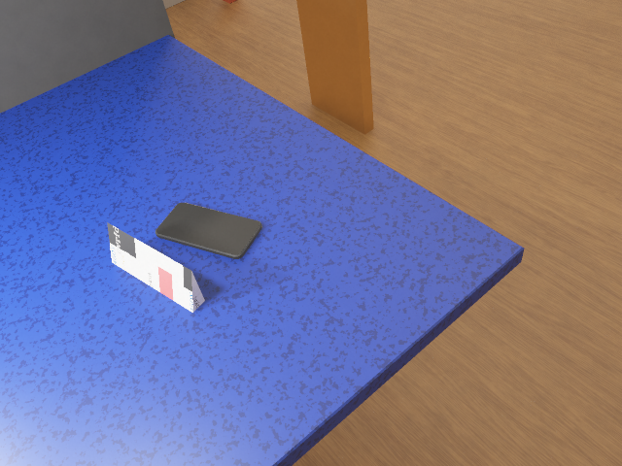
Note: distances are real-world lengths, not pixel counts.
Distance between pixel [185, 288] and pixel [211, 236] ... 0.106 m
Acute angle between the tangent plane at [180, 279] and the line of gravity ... 20°
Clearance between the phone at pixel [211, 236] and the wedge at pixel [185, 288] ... 0.044 m
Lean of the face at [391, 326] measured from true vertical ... 90°
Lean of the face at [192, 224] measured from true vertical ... 90°
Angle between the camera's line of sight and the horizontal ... 46°
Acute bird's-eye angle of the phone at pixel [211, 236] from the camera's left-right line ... 25°
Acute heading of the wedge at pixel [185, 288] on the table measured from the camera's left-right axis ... 37°
